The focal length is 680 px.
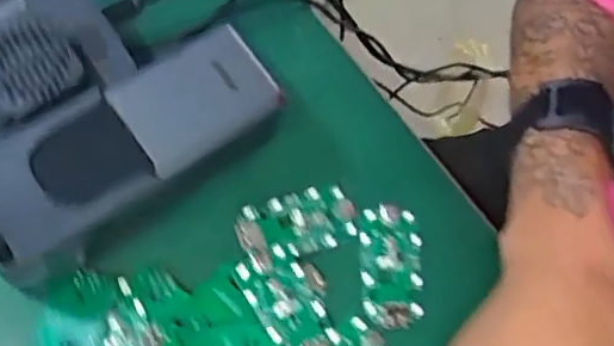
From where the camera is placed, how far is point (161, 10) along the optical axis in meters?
0.378

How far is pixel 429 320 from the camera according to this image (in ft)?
1.168

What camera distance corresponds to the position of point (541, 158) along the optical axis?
0.343 metres

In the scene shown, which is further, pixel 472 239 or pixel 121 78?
pixel 472 239

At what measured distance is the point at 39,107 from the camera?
31.5 cm

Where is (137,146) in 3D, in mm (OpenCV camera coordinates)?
(-79, -12, 315)

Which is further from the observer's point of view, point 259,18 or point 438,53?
point 438,53

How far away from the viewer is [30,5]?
0.338 meters

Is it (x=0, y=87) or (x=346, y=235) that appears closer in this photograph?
(x=0, y=87)

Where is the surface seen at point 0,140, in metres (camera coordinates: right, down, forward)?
(-0.142, -0.015, 0.312)

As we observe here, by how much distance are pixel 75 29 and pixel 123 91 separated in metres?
0.046

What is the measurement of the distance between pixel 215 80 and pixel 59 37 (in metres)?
0.078

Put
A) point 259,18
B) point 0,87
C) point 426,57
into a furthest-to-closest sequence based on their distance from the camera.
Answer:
1. point 426,57
2. point 259,18
3. point 0,87

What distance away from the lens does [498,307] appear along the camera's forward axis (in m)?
0.316

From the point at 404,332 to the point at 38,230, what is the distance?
188mm

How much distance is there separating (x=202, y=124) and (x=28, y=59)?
88 mm

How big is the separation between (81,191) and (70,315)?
0.073 meters

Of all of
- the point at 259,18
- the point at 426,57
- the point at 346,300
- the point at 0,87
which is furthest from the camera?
the point at 426,57

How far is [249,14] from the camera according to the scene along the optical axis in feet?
1.294

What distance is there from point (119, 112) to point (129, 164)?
27mm

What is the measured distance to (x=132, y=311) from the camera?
1.107 feet

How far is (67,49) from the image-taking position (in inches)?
12.74

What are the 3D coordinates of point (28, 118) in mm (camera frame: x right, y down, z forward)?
(-130, -25, 314)
